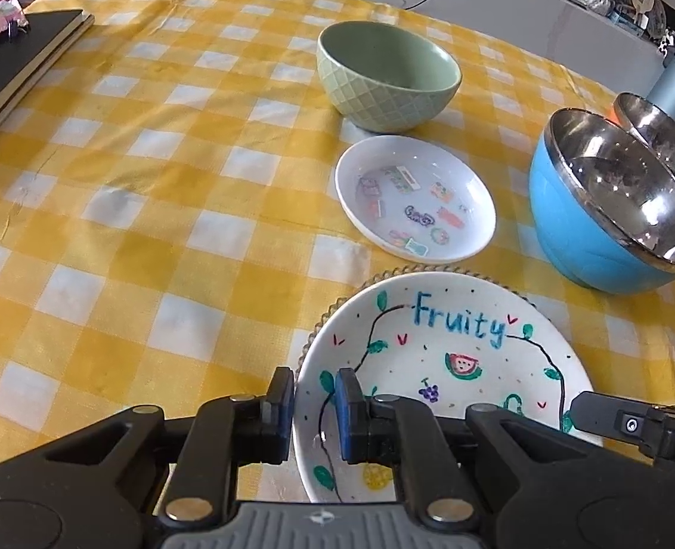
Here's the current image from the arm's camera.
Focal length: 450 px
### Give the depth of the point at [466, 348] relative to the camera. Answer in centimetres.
Relative to the camera, the point at [466, 348] sits at a depth of 19.9cm.

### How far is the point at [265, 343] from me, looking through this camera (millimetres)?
From the lens, the point at [265, 343] is about 195mm away.

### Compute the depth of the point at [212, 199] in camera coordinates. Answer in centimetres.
In this image, the depth of the point at [212, 199] is roughly 23.4cm.

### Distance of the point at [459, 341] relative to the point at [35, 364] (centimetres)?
In the real scene, the point at [35, 364] and the point at [459, 341] are separated by 19.4cm, point to point.

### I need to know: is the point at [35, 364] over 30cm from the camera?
Nope

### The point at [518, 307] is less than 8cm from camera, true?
Nope

